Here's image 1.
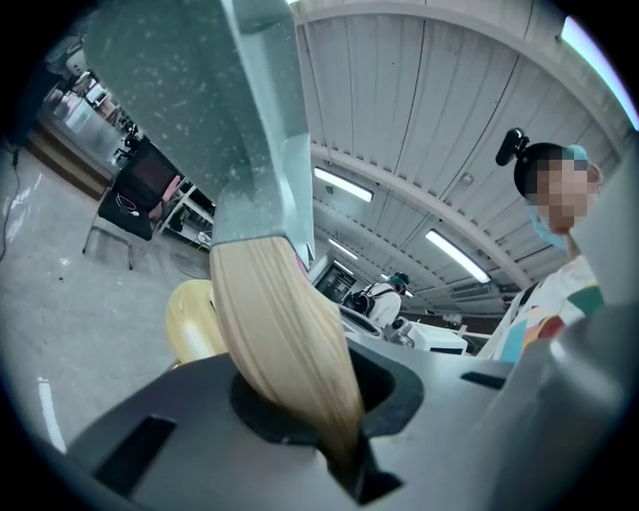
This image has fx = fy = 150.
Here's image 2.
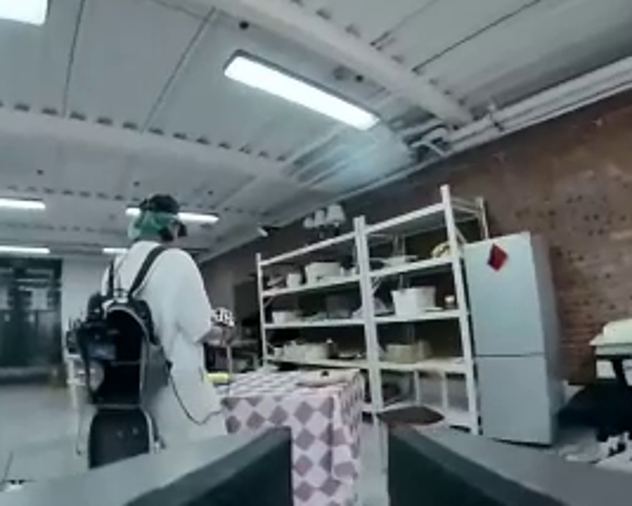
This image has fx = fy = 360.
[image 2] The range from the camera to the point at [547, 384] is 2.00 meters.
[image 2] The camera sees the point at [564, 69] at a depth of 2.37 meters.
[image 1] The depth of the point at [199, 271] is 1.86 meters.
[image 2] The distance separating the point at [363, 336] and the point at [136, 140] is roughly 3.00 meters.
